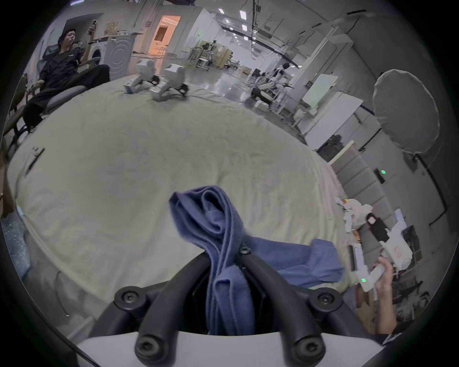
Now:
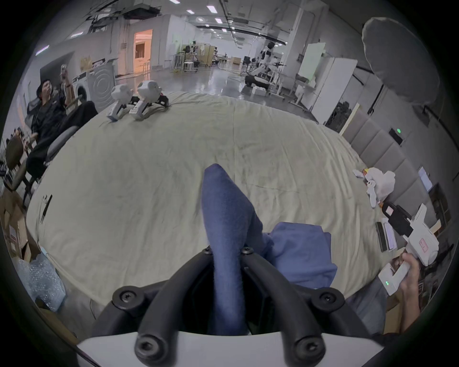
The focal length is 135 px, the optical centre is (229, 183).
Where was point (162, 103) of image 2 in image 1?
[182, 91]
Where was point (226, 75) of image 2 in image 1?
[233, 81]
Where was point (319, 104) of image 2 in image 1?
[314, 132]
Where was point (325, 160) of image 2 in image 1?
[314, 184]
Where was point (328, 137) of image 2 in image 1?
[319, 164]
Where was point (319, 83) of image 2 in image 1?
[319, 113]
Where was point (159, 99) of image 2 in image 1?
[181, 87]
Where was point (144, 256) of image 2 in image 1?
[156, 239]
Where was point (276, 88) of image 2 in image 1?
[277, 106]
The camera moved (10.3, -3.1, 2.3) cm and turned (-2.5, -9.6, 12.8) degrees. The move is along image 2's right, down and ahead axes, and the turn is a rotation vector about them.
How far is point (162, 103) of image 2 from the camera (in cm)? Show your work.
Match in image 1: (182, 91)
Lens distortion: too large to triangulate
Depth by eye ≈ 60.0 cm
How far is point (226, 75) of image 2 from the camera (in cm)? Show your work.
Match in image 1: (233, 81)
Lens distortion: too large to triangulate
Depth by eye ≈ 389.7 cm
